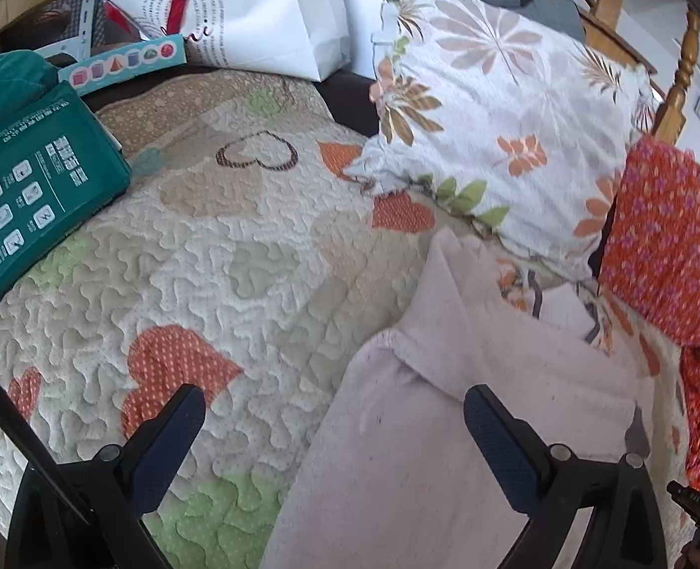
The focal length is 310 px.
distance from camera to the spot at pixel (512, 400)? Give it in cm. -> ~21.9 centimetres
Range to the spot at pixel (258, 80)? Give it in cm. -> ~45.1 centimetres
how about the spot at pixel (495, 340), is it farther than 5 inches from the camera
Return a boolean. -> True
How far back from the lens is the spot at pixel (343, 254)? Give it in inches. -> ~11.6 inches
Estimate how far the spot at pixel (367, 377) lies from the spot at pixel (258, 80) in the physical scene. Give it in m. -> ~0.529 metres
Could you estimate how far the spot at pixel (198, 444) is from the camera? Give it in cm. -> ~14.8 centimetres
